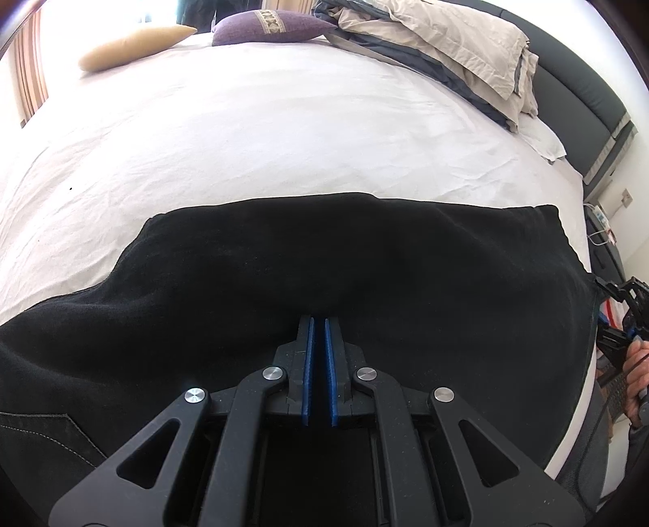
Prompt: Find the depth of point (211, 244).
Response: 13.3 cm.

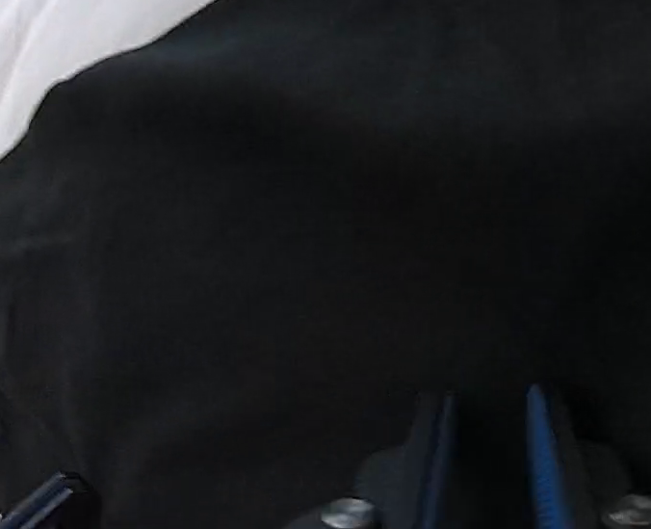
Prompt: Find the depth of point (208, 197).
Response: 20.3 cm.

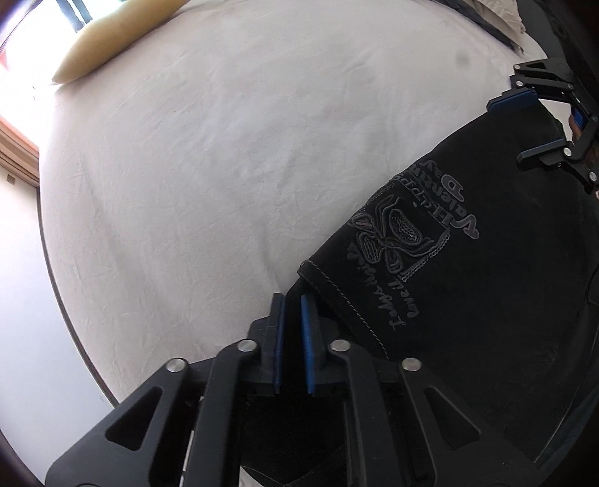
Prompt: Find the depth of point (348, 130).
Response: 19.3 cm.

